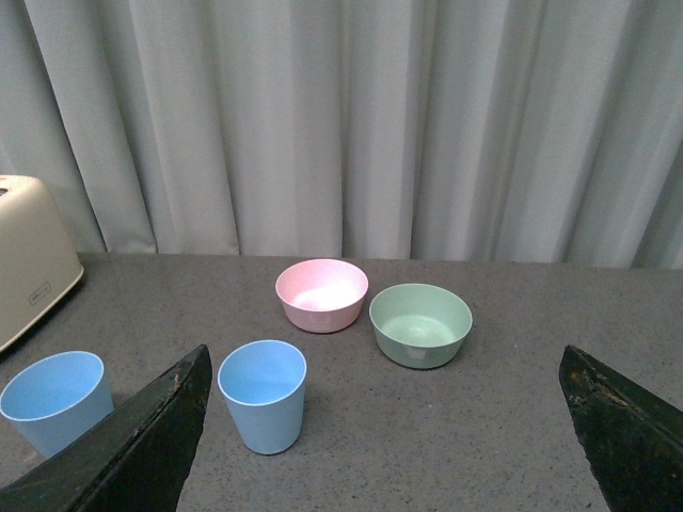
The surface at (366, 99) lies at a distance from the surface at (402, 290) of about 26.9 centimetres.
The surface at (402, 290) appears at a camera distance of 54.6 centimetres.
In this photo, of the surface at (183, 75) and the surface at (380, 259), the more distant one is the surface at (380, 259).
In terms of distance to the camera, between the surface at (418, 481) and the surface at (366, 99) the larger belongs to the surface at (366, 99).
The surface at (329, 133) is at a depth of 59.9 centimetres.
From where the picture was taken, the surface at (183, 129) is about 58.5 centimetres away.
